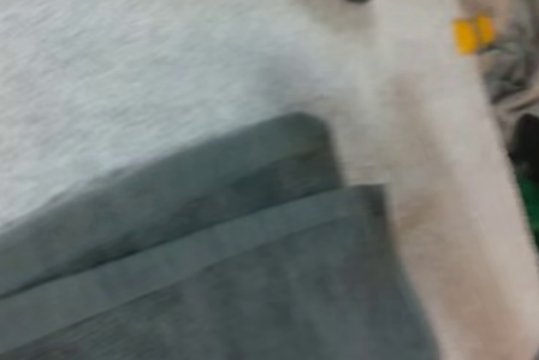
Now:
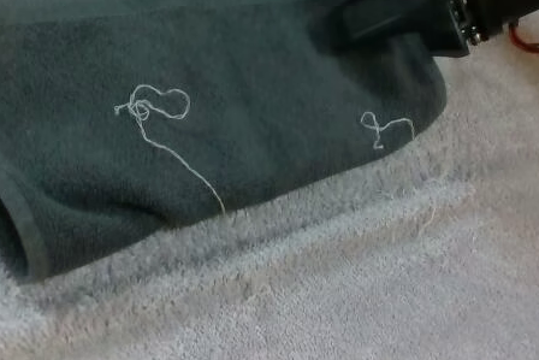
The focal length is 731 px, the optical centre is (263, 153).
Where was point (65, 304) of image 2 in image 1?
out of view
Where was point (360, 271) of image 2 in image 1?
out of view
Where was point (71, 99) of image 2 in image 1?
out of view
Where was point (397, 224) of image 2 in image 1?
out of view
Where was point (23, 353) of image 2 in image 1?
out of view
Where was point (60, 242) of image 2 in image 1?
out of view
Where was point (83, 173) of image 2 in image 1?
out of view
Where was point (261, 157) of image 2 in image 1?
out of view
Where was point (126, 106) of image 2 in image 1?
out of view
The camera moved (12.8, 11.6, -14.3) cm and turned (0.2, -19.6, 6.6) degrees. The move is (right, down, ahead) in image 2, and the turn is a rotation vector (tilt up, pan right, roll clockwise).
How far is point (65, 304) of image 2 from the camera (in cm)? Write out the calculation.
In image 1: out of view, so can't triangulate
Estimated depth ≈ 28.1 cm
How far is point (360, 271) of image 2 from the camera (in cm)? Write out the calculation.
In image 1: out of view, so can't triangulate
Estimated depth ≈ 36.7 cm
